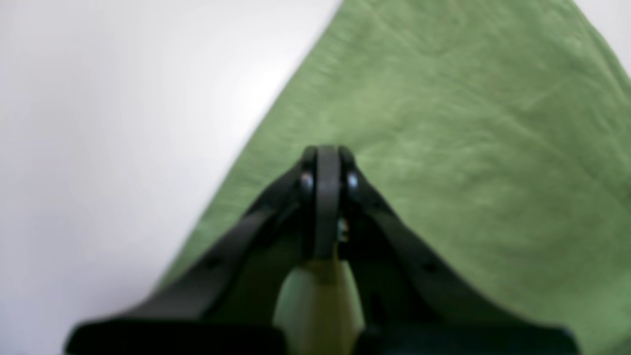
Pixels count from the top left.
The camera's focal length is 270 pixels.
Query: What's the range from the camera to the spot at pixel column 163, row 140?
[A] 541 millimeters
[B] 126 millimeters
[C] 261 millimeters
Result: B
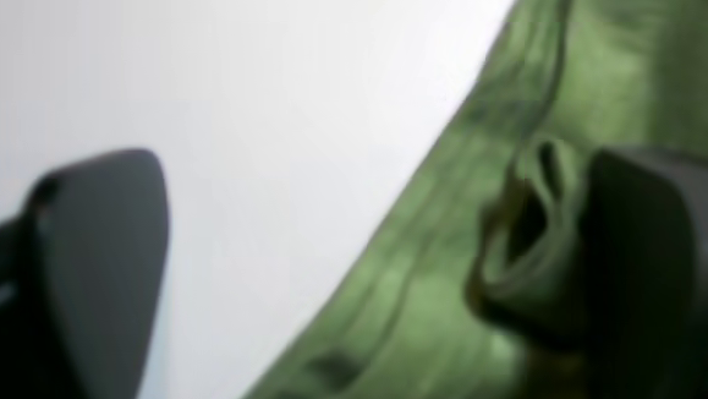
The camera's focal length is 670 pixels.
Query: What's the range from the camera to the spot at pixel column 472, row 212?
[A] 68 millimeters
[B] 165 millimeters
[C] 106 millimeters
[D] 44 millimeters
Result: C
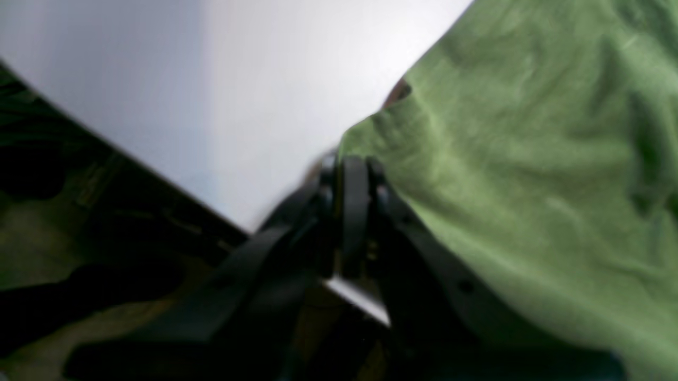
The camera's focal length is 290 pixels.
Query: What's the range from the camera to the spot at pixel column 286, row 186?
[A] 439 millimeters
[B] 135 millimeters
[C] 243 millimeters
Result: B
